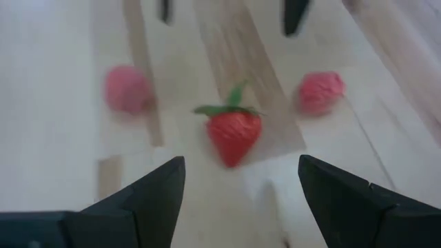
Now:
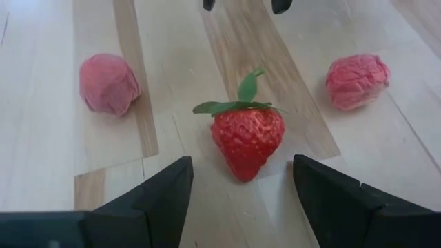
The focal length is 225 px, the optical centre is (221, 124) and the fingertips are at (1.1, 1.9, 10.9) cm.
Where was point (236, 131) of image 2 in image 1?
[225, 128]
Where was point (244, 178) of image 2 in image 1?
[231, 164]
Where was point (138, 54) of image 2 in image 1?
[147, 61]
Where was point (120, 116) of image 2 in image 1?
[134, 114]
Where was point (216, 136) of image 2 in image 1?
[209, 132]
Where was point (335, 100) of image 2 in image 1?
[305, 106]
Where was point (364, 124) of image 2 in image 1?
[326, 125]
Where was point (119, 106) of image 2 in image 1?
[134, 107]
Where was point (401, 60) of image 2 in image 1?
[358, 77]
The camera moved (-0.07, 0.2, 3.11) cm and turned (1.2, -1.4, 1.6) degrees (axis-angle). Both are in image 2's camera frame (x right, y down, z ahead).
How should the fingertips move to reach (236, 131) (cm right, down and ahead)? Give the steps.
Same point in image 1: (225, 128)
Lens distortion: small
Corrected for the turn = (225, 128) rotated by (-1.2, 1.4, -1.6) degrees = (231, 133)
Shift in x = 231 - 236 = -5 px, too small to triangulate
Estimated depth ≈ 9.2 cm
Right of the camera = (x - centre x) * depth / focal length = (236 - 221) * 9.2 / 225 = 0.6 cm
Down from the camera = (y - centre y) * depth / focal length = (131 - 124) * 9.2 / 225 = 0.3 cm
From the fingertips = (right, down, depth) - fingertips = (0.6, 0.3, 9.2) - (1.1, 1.9, 10.9) = (-0.5, -1.6, -1.7) cm
Would closing now pinch that exact spot? no
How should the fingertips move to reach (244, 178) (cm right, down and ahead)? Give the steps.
Same point in image 1: (231, 164)
Lens distortion: small
Corrected for the turn = (231, 164) rotated by (-1.2, 1.4, -1.6) degrees = (238, 169)
Shift in y = 169 - 178 = -9 px, too small to triangulate
Estimated depth ≈ 10.3 cm
Right of the camera = (x - centre x) * depth / focal length = (244 - 221) * 10.3 / 225 = 1.1 cm
Down from the camera = (y - centre y) * depth / focal length = (178 - 124) * 10.3 / 225 = 2.5 cm
From the fingertips = (right, down, depth) - fingertips = (1.1, 2.5, 10.3) - (1.1, 1.9, 10.9) = (0.0, 0.6, -0.6) cm
Would closing now pinch that exact spot? yes
